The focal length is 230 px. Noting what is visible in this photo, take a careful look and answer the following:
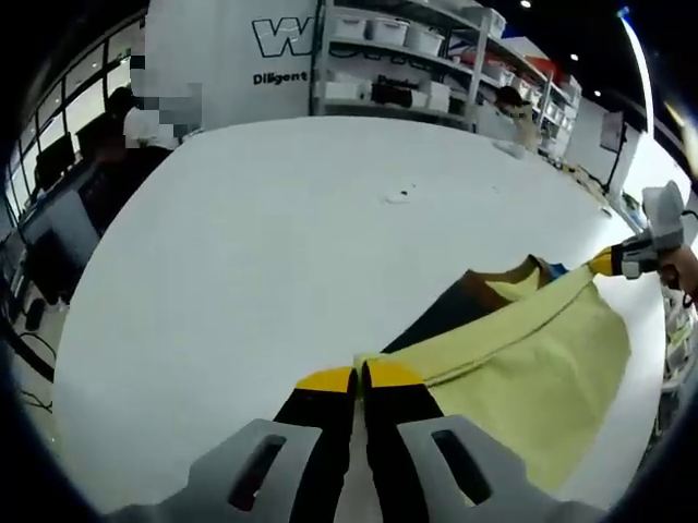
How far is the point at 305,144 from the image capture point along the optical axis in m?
0.439

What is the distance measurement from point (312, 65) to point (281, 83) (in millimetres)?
348

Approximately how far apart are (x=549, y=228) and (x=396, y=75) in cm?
255.2

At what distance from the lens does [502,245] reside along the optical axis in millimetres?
248

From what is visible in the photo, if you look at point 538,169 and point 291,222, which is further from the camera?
point 538,169

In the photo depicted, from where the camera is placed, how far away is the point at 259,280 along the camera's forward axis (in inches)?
7.11

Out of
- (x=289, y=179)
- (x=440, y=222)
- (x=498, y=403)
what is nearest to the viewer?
(x=498, y=403)

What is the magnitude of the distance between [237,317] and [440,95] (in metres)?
2.450

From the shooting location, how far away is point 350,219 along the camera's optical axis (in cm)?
25.1

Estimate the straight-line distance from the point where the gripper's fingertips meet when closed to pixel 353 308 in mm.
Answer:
49

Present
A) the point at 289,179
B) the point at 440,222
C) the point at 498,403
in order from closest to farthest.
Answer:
the point at 498,403 → the point at 440,222 → the point at 289,179

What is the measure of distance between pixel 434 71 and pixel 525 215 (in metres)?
2.783

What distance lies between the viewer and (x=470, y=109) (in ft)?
5.703

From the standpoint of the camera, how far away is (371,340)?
153mm

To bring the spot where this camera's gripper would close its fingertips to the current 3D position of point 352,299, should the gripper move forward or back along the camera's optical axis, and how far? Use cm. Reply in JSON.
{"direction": "forward", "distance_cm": 5.2}

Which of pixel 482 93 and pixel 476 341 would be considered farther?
pixel 482 93

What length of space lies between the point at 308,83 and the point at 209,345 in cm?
245.7

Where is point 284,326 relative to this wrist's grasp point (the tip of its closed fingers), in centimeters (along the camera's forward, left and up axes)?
(3.0, 4.7, 0.5)

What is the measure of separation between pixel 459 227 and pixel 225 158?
437mm

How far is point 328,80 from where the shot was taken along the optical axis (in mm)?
1513

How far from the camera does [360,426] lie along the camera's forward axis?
109mm

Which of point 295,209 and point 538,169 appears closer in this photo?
point 295,209

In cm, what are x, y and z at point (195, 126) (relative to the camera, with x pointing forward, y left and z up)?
(119.3, 117.1, 99.7)

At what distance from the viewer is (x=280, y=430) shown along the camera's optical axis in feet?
0.180

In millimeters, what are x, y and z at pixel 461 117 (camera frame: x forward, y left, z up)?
(1799, -1075, 1444)

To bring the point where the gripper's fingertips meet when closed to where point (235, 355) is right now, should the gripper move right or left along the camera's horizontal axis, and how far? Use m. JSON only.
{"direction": "left", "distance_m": 0.078}

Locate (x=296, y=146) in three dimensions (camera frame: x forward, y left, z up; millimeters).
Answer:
(426, 120, 238)
